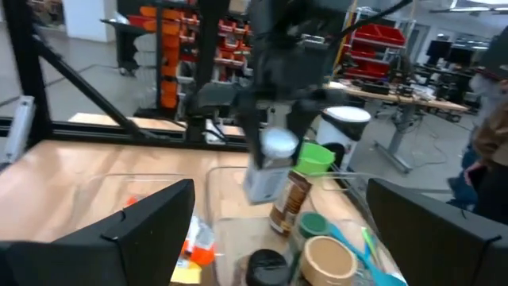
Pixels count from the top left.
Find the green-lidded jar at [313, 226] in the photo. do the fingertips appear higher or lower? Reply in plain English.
In the photo, the fingertips appear higher than the green-lidded jar at [313, 226].

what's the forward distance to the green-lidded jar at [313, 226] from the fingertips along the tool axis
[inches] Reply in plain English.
Along the tool axis, the green-lidded jar at [313, 226] sits beyond the tool tip by 7.1 in.

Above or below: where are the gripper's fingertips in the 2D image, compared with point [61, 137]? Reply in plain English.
The gripper's fingertips appear below point [61, 137] in the 2D image.

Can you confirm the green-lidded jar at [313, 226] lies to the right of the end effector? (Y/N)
Y

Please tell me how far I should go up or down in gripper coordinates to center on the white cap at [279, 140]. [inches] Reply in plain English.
For the arm to point straight at the white cap at [279, 140], its up/down shift in the end effector's frame is 1.8 in down.

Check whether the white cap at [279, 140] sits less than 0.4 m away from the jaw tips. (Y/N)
Y

